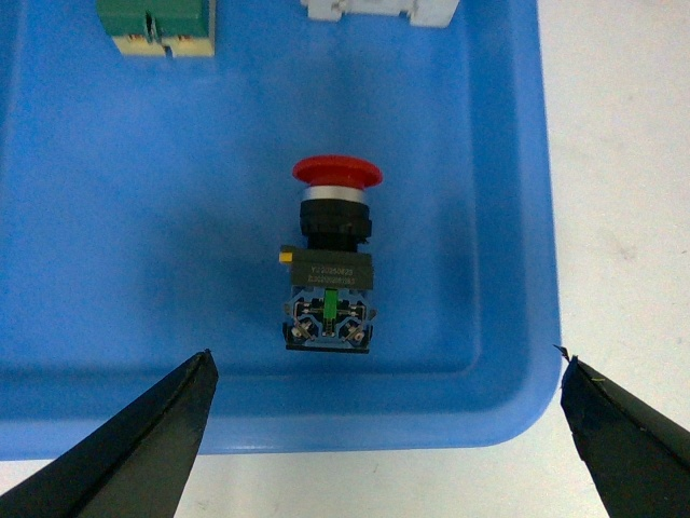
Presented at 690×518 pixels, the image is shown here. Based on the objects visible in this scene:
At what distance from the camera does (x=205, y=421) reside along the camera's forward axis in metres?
0.096

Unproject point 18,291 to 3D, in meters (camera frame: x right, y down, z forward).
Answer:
(-0.140, 0.011, 0.183)

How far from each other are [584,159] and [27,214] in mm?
266

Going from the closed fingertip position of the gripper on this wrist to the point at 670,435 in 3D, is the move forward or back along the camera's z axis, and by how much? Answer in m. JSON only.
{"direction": "back", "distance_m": 0.027}

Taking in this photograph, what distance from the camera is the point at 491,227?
0.194m

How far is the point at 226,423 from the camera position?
0.155m

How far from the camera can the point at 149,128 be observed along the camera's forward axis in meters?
0.199

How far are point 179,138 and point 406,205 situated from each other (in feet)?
0.363

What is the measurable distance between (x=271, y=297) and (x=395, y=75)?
4.91 inches

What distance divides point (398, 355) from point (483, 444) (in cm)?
4.9

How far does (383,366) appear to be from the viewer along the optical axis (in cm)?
19.0

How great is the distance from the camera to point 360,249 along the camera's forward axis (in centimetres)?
19.8

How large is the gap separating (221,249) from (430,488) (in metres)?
0.140

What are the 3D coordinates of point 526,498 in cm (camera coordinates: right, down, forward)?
(8.1, 10.4, 19.1)

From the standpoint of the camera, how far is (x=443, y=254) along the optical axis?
20.1 centimetres

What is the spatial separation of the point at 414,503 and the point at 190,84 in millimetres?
217

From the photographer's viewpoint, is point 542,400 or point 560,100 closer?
point 542,400

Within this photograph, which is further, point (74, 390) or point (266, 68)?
point (266, 68)

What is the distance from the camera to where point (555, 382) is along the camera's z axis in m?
0.167

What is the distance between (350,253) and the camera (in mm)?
166

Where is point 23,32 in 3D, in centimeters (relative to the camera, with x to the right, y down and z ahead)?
(-14.9, -10.8, 19.9)

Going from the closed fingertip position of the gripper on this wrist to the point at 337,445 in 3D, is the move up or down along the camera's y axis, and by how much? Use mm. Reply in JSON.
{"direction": "down", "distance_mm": 44}

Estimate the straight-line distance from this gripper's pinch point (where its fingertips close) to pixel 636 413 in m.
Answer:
0.051

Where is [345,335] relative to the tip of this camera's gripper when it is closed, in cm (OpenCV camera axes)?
(-0.9, 0.5, 6.1)

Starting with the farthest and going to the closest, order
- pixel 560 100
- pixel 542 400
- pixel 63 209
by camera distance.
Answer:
pixel 560 100 → pixel 63 209 → pixel 542 400

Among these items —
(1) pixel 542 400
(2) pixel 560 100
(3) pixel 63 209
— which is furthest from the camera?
(2) pixel 560 100

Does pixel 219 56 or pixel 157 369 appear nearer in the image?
pixel 157 369
